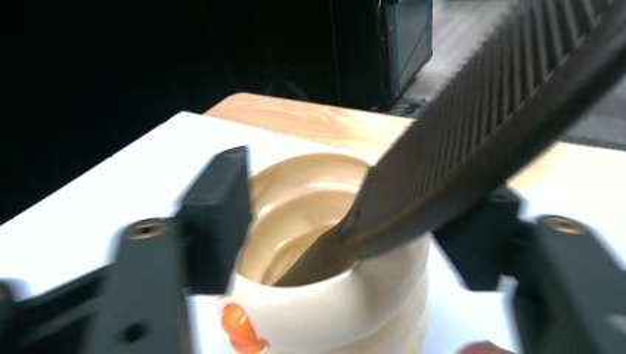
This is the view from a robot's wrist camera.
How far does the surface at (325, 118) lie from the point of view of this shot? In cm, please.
42.1 cm.
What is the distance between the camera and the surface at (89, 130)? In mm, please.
982 mm.
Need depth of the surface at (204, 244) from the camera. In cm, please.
7.9 cm.
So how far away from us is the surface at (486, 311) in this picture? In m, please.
0.185 m.
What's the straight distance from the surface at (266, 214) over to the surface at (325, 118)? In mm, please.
263 mm.
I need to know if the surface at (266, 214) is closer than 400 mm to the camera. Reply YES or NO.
YES.
